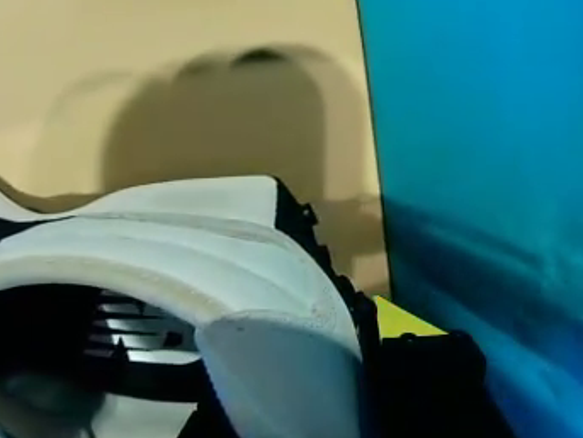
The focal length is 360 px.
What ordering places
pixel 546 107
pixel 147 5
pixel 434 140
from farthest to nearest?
pixel 147 5, pixel 434 140, pixel 546 107

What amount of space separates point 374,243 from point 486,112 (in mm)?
100

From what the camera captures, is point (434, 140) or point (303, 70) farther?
point (303, 70)

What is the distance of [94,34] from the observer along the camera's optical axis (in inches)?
5.29

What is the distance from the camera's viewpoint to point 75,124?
0.468 ft

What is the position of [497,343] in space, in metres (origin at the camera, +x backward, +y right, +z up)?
(-0.096, 0.063, -0.043)

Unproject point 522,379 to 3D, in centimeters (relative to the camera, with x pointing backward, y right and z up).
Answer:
(-8.4, 6.6, -5.2)

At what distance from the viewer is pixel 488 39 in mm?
73

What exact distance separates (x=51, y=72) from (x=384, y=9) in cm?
15.8

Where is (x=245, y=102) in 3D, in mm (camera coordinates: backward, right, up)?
(-152, -21, 51)

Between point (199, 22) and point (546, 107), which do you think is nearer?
point (546, 107)

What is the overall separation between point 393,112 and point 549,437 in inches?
5.31

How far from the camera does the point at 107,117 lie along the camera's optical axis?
0.144 metres

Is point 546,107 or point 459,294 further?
point 459,294

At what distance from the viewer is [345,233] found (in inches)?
6.70

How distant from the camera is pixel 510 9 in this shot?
62 mm

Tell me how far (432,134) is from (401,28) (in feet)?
0.143

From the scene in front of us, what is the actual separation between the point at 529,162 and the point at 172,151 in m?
0.138

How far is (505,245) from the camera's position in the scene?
0.086 metres

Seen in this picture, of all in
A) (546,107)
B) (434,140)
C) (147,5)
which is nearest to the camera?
(546,107)

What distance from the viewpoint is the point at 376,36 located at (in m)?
0.137

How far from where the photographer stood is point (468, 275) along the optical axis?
0.108 m

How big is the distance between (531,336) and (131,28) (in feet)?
0.636
